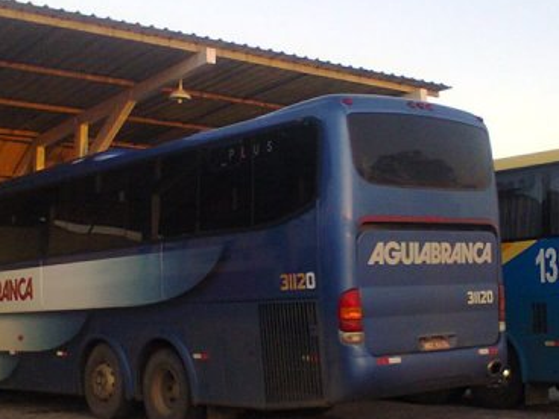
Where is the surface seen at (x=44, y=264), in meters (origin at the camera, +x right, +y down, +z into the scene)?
(-2.95, 0.70, 11.47)

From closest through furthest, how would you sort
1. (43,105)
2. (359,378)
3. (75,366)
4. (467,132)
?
1. (359,378)
2. (467,132)
3. (75,366)
4. (43,105)

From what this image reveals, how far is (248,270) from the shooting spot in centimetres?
867

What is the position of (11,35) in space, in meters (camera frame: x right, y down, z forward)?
(-4.67, -3.03, 16.13)

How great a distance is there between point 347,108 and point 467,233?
1.85 meters

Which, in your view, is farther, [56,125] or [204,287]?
[56,125]

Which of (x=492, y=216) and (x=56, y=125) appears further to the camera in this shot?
(x=56, y=125)

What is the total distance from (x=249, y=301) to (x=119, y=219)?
94.5 inches

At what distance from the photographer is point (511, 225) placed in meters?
11.6

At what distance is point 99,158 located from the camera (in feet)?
35.8

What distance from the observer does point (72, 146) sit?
25.8 meters

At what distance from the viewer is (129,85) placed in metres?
19.3

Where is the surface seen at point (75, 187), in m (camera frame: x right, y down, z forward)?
(-2.50, -0.27, 11.19)

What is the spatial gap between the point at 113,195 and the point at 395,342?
159 inches

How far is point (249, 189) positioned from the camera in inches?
346

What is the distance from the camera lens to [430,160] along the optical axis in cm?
878

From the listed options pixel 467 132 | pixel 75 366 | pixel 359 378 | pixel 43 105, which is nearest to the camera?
pixel 359 378

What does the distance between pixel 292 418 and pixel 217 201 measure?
302cm

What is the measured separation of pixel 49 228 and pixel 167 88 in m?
8.39

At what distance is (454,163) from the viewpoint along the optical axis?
9.01m

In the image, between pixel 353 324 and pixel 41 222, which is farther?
pixel 41 222

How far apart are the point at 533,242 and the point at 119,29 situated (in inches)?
329

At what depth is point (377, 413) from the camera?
11.1 meters
